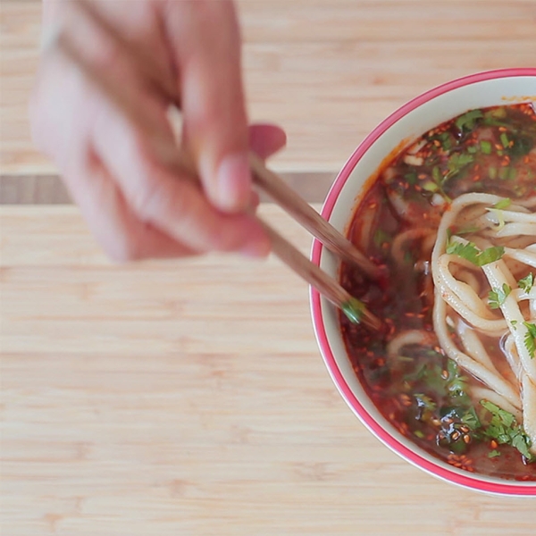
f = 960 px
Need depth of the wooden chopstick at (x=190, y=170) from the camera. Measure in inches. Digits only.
12.6

